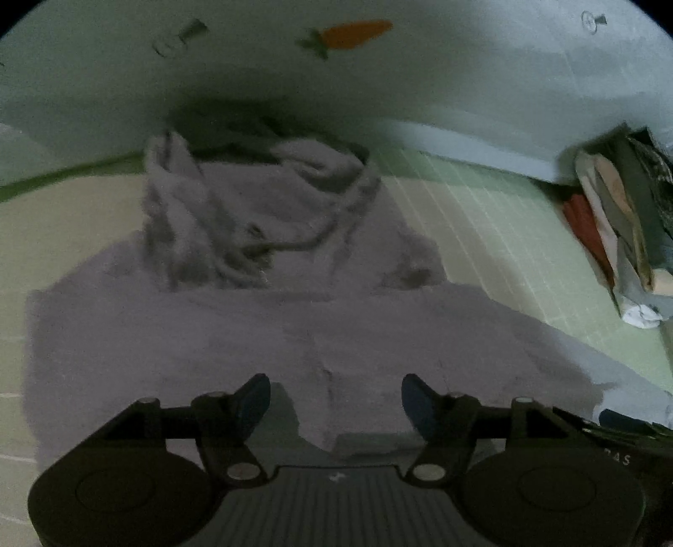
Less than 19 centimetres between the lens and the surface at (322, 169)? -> No.
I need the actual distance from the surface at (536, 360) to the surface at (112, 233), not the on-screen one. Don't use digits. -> Thirty-nine centimetres.
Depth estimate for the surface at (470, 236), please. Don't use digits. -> Thirty-two centimetres.
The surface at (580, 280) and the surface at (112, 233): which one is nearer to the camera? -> The surface at (112, 233).
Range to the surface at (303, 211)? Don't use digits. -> Twenty-five centimetres.
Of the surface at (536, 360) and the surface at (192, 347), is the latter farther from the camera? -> No.
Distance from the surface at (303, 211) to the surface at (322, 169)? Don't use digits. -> Five centimetres.
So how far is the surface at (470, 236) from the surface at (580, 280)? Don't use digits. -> Twenty-one centimetres.
